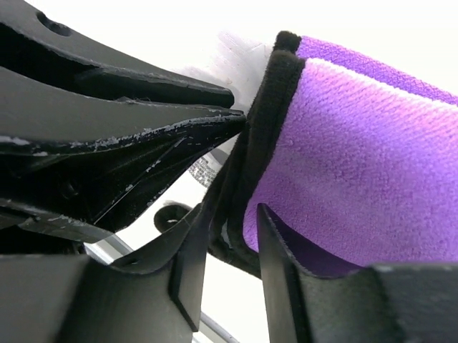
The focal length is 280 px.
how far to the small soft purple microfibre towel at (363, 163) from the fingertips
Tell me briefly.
It measures 7.4 centimeters.

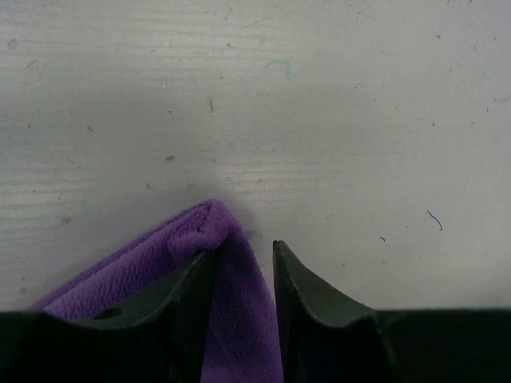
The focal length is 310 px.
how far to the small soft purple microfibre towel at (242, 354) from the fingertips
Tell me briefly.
It measures 6.3 centimeters.

